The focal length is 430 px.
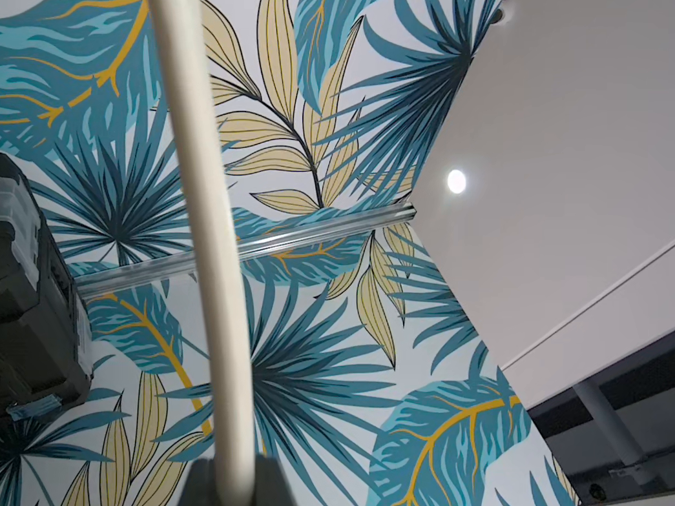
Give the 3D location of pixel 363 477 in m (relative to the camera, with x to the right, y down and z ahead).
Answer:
(0.032, 0.349, 0.774)

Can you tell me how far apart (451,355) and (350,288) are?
0.733 feet

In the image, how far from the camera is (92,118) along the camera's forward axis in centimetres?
55.6

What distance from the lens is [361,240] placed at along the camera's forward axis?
1.042m

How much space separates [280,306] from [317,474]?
298mm

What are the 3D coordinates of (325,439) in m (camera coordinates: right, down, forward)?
(-0.030, 0.304, 0.791)

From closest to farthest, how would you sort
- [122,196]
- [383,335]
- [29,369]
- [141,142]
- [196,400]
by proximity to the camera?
[29,369] → [141,142] → [122,196] → [196,400] → [383,335]

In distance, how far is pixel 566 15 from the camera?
78.3 centimetres

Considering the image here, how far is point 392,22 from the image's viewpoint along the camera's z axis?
0.682 meters

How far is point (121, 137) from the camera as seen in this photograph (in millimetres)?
606

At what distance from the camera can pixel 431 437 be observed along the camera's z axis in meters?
0.834

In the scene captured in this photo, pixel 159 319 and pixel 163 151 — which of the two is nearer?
pixel 163 151

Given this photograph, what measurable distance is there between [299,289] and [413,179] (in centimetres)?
35.8

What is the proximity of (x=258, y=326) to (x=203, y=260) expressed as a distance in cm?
83.4

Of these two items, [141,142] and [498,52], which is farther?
[498,52]

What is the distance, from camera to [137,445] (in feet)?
2.319

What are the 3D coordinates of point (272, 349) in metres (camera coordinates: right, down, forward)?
(-0.133, 0.177, 0.856)

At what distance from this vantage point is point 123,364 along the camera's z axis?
0.770 metres

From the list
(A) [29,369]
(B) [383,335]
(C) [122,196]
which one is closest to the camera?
(A) [29,369]

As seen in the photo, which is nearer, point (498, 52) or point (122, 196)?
point (122, 196)

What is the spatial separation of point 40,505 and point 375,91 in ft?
2.807

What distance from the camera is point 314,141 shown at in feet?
2.651

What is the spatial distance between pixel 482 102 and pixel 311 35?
0.422 m
